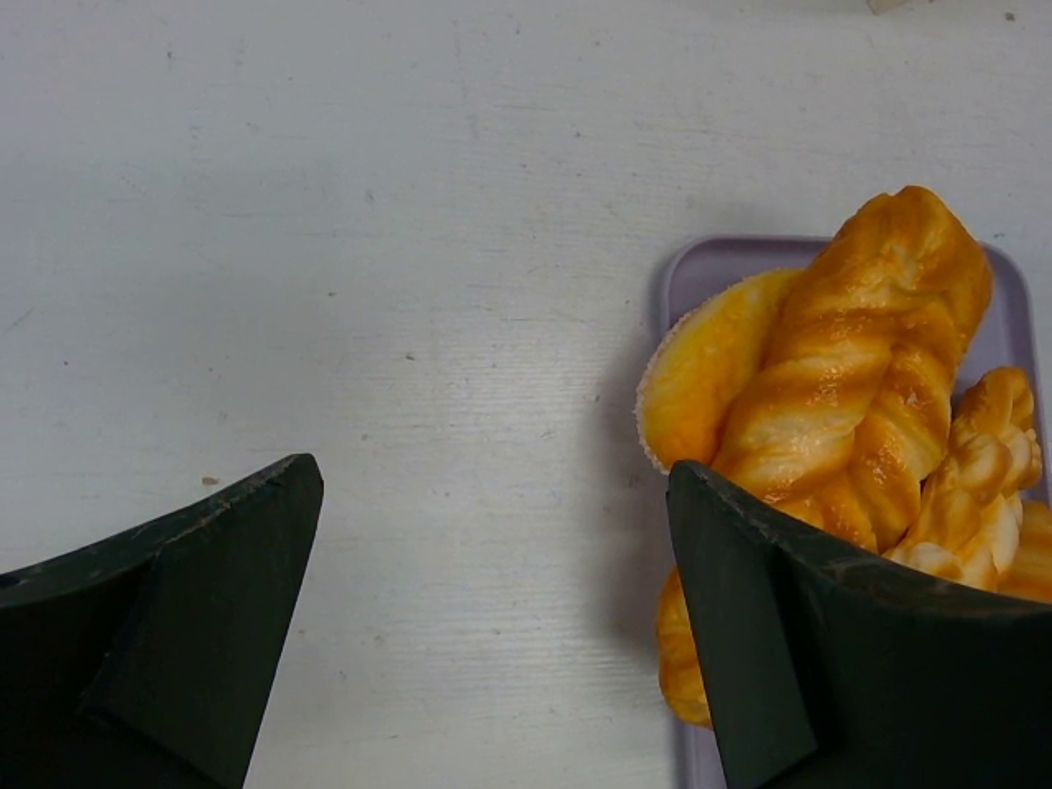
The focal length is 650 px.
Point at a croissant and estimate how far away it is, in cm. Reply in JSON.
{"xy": [839, 428], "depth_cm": 24.4}
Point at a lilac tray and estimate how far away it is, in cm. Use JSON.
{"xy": [714, 262], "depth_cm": 33.8}
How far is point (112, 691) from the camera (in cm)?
7.5
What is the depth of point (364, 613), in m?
0.294
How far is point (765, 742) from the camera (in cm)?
9.3
